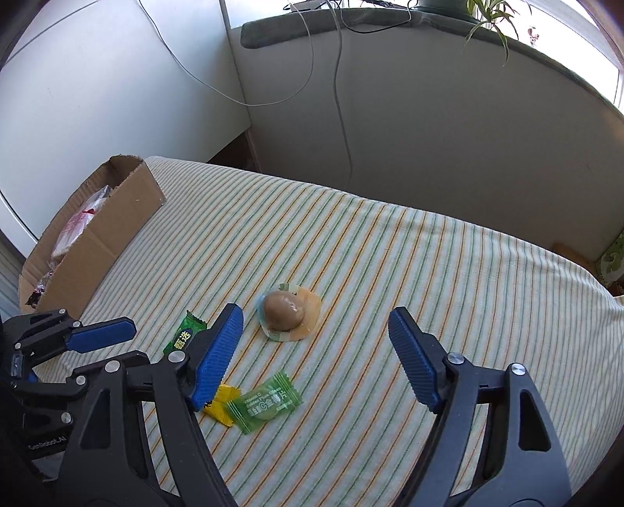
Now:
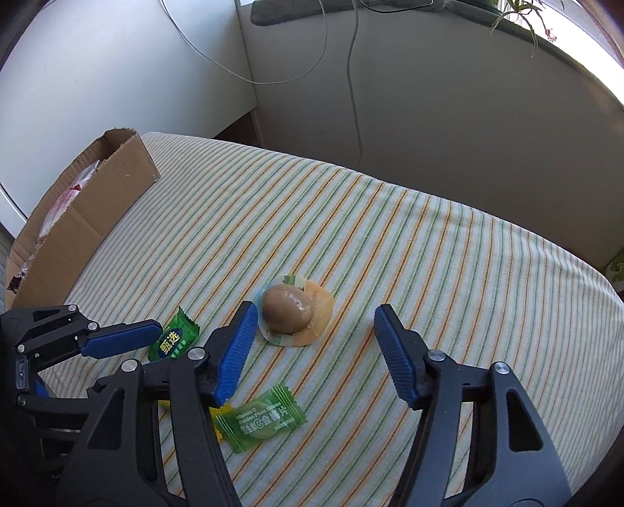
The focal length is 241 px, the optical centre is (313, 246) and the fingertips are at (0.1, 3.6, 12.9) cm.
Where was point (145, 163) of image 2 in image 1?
[152, 189]
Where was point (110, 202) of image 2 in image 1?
[122, 225]
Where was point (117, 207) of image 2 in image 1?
[129, 229]
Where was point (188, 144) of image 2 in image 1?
[189, 169]
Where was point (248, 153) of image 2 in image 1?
[245, 178]
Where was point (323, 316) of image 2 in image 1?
[313, 315]
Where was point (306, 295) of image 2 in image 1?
[298, 299]
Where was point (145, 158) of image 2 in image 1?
[152, 185]
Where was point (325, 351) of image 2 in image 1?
[316, 344]
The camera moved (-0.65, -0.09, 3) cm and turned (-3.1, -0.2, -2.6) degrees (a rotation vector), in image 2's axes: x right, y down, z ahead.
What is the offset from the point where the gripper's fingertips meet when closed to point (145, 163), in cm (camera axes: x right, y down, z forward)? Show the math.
Match in image 1: (152, 189)
Lens distortion: too large to triangulate
Depth ≈ 20.1 cm
Right of the camera ≈ -18.0 cm
Down from the camera ≈ -8.8 cm
Offset = (right, down, depth) − fingertips = (-18.0, -8.8, 20.1) − (0.1, 3.6, 12.9) = (-18.1, -12.4, 7.2) cm
Would closing now pinch that exact spot? no
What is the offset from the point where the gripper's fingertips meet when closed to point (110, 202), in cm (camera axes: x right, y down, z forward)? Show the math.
Match in image 1: (122, 225)
Lens distortion: too large to triangulate
Depth ≈ 17.4 cm
Right of the camera ≈ -20.3 cm
Down from the camera ≈ -4.4 cm
Offset = (right, down, depth) − fingertips = (-20.3, -4.4, 17.4) − (0.1, 3.6, 12.9) = (-20.4, -8.0, 4.5) cm
Would closing now pinch that exact spot? no
